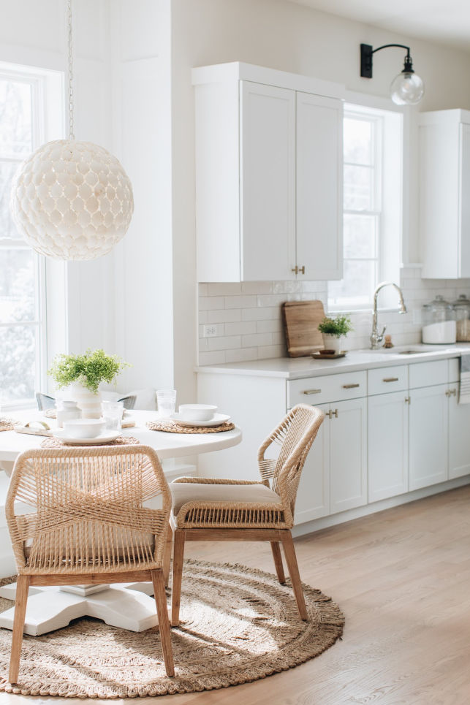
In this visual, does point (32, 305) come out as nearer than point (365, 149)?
Yes

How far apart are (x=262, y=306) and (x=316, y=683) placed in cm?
269

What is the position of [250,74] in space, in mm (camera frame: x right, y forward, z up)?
(78, 4711, 1421)

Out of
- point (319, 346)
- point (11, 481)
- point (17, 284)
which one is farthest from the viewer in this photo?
point (319, 346)

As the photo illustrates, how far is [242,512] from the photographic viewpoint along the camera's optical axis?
345 centimetres

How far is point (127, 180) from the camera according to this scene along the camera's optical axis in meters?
3.36

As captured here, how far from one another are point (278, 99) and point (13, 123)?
1.38 meters

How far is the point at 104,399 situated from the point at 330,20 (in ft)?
9.09

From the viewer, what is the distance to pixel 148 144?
16.0ft

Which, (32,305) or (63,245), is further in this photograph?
(32,305)

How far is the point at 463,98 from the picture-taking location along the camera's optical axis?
687 centimetres

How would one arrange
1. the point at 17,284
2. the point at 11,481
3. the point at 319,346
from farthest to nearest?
the point at 319,346 > the point at 17,284 > the point at 11,481

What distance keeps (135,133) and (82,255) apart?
71.4 inches

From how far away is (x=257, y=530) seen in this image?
347 centimetres

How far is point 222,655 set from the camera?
10.6 ft

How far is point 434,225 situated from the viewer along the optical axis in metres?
6.45

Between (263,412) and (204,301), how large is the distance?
715 mm

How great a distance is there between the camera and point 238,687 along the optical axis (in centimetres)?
303

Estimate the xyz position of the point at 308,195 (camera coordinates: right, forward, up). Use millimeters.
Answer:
(411, 5140, 875)

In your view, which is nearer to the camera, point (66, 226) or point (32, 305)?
point (66, 226)

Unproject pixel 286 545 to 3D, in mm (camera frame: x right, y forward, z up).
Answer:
(195, 3487, -725)

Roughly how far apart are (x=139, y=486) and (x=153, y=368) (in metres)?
2.00

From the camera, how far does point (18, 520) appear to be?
115 inches
